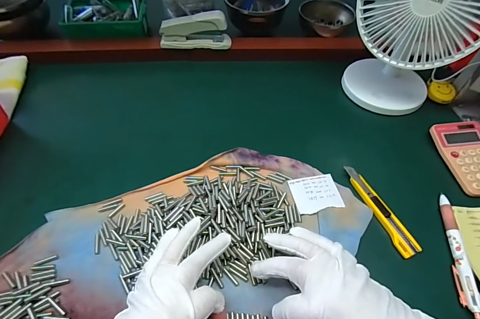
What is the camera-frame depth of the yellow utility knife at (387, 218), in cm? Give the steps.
Opposite edges: (348, 166), (413, 255)
Real size across the line of sight: about 13.7 cm
Size in pixels = sqrt((413 - 348)^2 + (255 - 166)^2) = 110 px
Focal length: about 280 px
Depth = focal length * real size / size in pixels = 280 * 13.7 / 110 = 34.9 cm
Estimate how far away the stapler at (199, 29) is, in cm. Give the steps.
Opposite edges: (159, 29), (226, 29)
Real size across the line of sight: about 11.6 cm
Size in pixels = 226 - 159 = 67 px
Depth = focal length * real size / size in pixels = 280 * 11.6 / 67 = 48.5 cm
